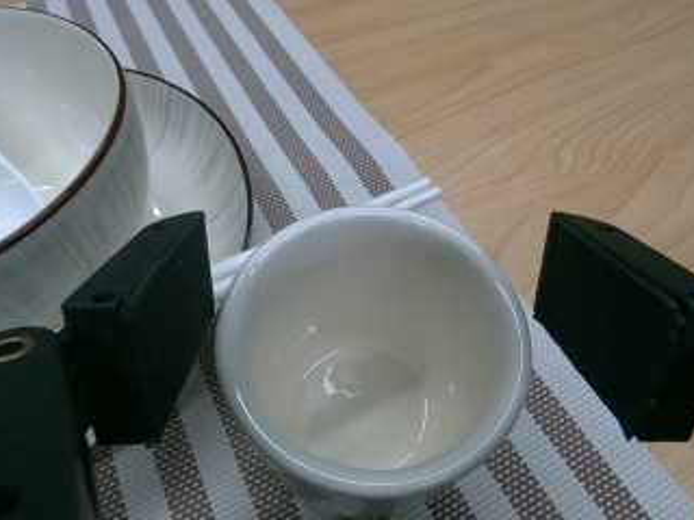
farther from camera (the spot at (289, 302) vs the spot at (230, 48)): the spot at (230, 48)
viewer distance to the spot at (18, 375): 6 cm
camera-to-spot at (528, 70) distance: 26 cm
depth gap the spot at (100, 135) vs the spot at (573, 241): 6 cm
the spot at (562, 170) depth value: 22 cm
